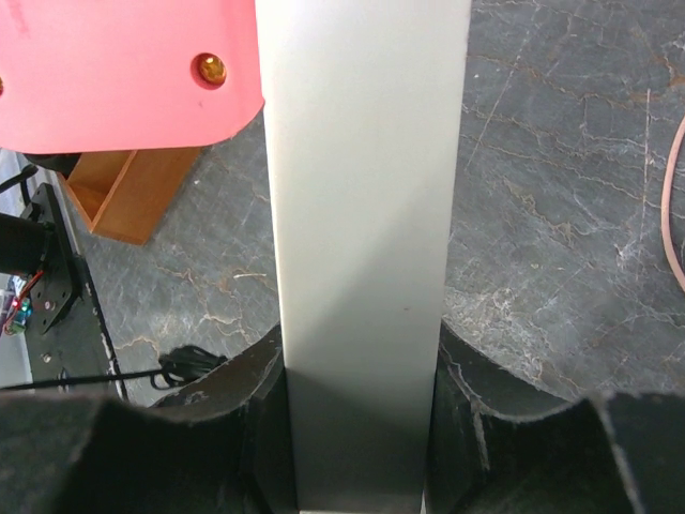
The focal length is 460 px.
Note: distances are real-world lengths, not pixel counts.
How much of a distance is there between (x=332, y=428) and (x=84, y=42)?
8.4 centimetres

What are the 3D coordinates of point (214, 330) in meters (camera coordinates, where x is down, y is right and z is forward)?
(0.054, -0.094, 0.347)

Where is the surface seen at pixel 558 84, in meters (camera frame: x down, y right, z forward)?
(-0.090, 0.113, 0.235)

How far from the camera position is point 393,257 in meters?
0.084

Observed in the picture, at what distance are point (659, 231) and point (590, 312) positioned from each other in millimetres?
45

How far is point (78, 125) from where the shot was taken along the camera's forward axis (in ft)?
0.259

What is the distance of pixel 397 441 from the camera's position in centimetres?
10.1

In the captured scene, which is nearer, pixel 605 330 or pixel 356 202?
pixel 356 202

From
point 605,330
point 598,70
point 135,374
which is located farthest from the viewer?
point 135,374

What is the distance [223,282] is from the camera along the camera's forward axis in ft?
1.161

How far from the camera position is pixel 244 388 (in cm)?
8.1

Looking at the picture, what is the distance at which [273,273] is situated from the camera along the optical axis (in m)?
0.325

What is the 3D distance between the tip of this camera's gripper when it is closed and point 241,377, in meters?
0.067

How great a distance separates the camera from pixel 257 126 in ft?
1.223

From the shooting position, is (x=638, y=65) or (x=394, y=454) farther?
(x=638, y=65)

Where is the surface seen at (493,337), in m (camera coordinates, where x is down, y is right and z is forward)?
(0.040, 0.075, 0.224)

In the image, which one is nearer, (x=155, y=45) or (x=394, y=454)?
(x=155, y=45)

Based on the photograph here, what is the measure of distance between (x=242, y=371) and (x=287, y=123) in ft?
0.156

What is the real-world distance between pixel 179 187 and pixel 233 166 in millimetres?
70

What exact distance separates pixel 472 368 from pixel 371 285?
0.026m

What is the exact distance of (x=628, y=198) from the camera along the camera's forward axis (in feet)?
0.664

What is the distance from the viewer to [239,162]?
0.378m

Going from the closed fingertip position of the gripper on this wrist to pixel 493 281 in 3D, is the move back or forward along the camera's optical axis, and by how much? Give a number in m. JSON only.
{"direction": "forward", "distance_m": 0.082}

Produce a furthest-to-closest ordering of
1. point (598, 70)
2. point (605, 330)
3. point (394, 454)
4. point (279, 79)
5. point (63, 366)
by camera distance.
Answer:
point (63, 366) > point (598, 70) > point (605, 330) > point (394, 454) > point (279, 79)

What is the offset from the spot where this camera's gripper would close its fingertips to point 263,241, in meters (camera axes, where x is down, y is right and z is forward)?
(-0.028, -0.063, 0.189)

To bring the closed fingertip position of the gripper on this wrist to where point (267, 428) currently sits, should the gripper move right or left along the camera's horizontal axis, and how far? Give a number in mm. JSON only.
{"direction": "left", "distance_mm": 19}

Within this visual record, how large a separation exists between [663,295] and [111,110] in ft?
0.681
